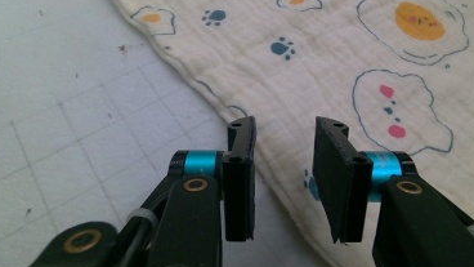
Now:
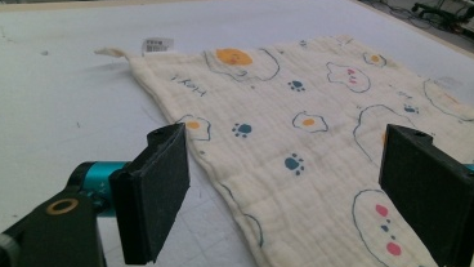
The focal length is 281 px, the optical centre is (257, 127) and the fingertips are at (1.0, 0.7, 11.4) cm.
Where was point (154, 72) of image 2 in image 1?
out of view
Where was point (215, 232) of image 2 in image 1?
[199, 114]
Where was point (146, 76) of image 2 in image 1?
out of view
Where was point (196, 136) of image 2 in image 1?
[157, 30]
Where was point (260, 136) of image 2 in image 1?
[238, 21]
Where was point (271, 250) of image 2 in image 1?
[261, 136]
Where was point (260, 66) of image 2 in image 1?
out of view
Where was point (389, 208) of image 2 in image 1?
[395, 88]
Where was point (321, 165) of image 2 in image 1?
[315, 47]
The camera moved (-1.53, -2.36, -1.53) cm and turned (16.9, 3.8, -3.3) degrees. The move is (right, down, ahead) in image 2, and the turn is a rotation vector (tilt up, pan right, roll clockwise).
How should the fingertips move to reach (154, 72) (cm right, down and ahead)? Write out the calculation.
Match in image 1: out of view, so can't triangulate
Estimated depth ~ 24.4 cm
Right of the camera = (x - centre x) * depth / focal length = (154 - 257) * 24.4 / 281 = -8.9 cm
Down from the camera = (y - centre y) * depth / focal length = (72 - 127) * 24.4 / 281 = -4.8 cm
From the fingertips = (right, down, depth) - fingertips = (-8.9, -4.8, 24.4) - (1.0, 0.7, 11.4) = (-9.9, -5.5, 13.0) cm
Between the fingers? no
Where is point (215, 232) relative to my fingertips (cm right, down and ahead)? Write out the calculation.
Match in image 1: (199, 114)
Lens distortion: small
Corrected for the turn = (199, 114) rotated by (-16.9, -3.8, 3.3) degrees = (176, 195)
Shift in x = 176 - 215 = -39 px
Pixels from centre = 176 - 257 = -81 px
Depth = (focal length * move right - pixels from centre * move ahead) / shift = (281 * (-1.53) - (-81) * (-1.53)) / (-39) = (-429.93 - 123.93) / (-39) = -553.86 / (-39) = 14.2 cm
Right of the camera = (x - centre x) * depth / focal length = (215 - 257) * 14.2 / 281 = -2.1 cm
Down from the camera = (y - centre y) * depth / focal length = (232 - 127) * 14.2 / 281 = 5.3 cm
From the fingertips = (right, down, depth) - fingertips = (-2.1, 5.3, 14.2) - (1.0, 0.7, 11.4) = (-3.1, 4.6, 2.8) cm
Between the fingers? no
